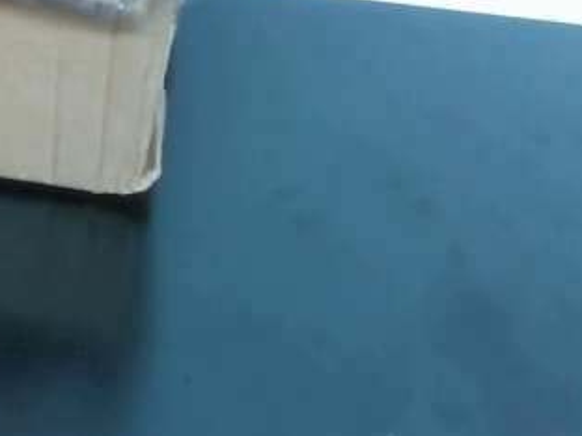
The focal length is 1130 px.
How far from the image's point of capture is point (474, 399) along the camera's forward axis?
13.90 inches

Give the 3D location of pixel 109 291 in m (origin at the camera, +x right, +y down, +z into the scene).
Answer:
(-0.057, 0.023, 0.354)

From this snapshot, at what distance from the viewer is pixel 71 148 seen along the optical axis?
1.258 feet

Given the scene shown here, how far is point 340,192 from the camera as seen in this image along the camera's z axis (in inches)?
16.59

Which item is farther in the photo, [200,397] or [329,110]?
[329,110]

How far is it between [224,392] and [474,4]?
1.108 ft

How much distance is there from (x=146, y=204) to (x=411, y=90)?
0.146 metres

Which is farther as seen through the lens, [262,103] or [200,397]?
[262,103]

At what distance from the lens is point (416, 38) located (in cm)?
52.2

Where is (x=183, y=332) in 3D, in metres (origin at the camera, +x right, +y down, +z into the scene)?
(-0.033, 0.035, 0.347)

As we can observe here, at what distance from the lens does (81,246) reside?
0.369 metres

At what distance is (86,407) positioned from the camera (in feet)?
1.035

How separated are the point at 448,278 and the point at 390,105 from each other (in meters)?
0.105

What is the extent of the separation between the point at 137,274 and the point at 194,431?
0.066m

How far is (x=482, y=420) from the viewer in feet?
1.138

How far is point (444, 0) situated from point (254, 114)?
0.192 metres

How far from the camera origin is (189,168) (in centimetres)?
41.3

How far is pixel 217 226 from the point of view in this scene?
1.283 feet

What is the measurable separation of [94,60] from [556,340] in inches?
6.95

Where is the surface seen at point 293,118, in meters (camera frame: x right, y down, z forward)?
(0.001, -0.040, 0.454)
